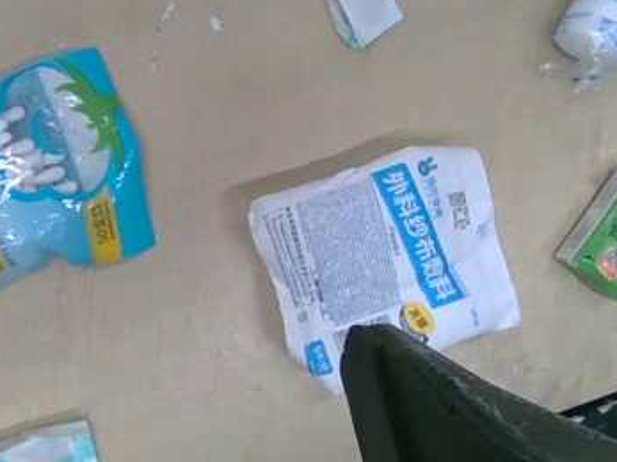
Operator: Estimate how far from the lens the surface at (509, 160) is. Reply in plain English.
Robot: Somewhere near 392 millimetres.
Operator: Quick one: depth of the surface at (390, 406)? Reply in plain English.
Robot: I'd say 137 millimetres.
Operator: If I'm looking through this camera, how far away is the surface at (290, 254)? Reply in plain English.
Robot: It's 339 millimetres away.
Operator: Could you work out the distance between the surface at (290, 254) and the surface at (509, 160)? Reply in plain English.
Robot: Just about 125 millimetres.
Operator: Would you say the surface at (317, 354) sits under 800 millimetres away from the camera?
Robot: yes
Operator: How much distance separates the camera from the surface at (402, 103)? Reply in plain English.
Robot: It's about 369 millimetres away.
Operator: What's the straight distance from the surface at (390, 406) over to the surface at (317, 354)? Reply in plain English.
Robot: Estimated: 211 millimetres.
